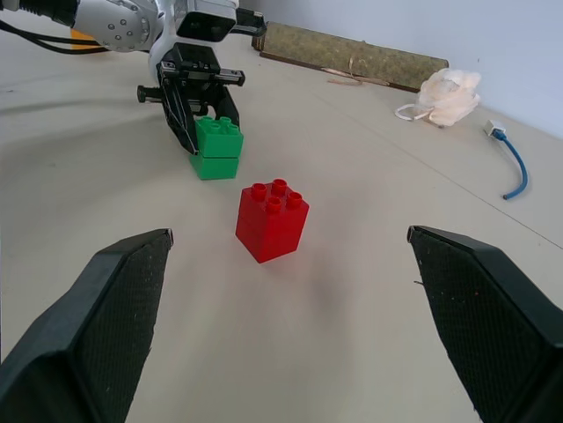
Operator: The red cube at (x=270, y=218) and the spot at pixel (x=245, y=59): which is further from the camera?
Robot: the spot at pixel (x=245, y=59)
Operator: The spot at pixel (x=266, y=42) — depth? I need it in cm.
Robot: about 68.0 centimeters
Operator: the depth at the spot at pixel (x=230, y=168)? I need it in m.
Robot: about 0.284 meters
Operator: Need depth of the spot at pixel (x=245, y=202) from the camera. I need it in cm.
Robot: about 21.4 centimeters
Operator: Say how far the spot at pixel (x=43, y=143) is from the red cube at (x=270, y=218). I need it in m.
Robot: about 0.211 meters
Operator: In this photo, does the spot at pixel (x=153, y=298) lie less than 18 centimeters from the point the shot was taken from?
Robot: yes
